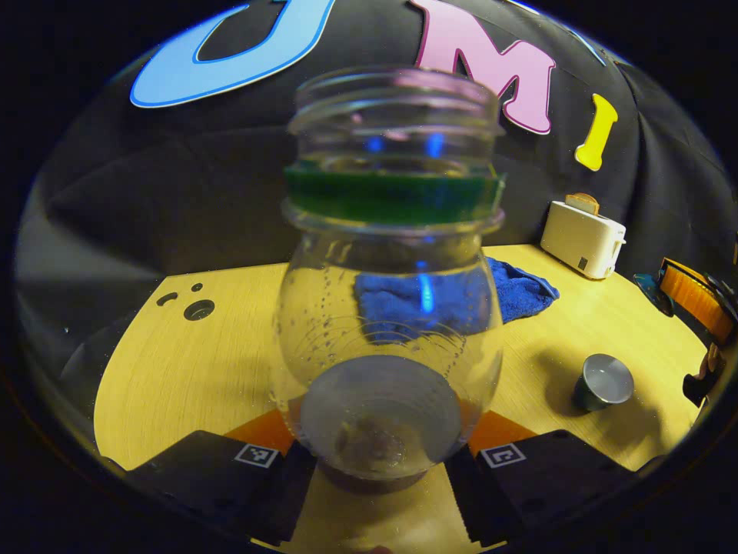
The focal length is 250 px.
* **which farther the wooden table at pixel column 191, row 369 vs point column 207, row 223:** point column 207, row 223
* **which farther point column 538, row 238 vs point column 242, row 215:** point column 538, row 238
* **which farther point column 533, row 271 vs point column 275, row 251:** point column 533, row 271
* **which farther point column 231, row 437 vs point column 234, row 235:** point column 234, row 235
* **real distance point column 207, row 223 to the wooden table at pixel column 191, row 369:** 0.218 m
* **distance between point column 242, row 215 and point column 538, row 238:** 0.645 m
* **Euclidean point column 533, row 271–point column 231, row 437:** 0.535 m
